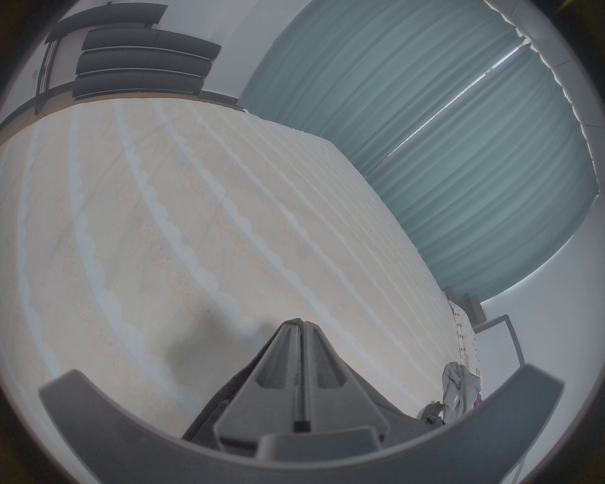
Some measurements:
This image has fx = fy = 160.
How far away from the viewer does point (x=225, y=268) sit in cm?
15.1 cm
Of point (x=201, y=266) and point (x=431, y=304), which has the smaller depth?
point (x=201, y=266)
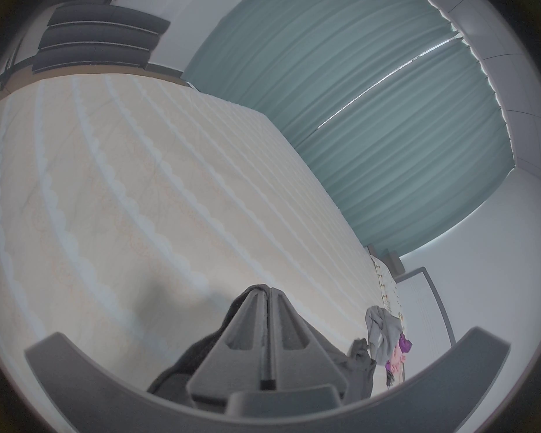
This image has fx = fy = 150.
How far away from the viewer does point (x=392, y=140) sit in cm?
99.9 cm
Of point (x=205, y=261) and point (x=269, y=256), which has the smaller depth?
point (x=205, y=261)
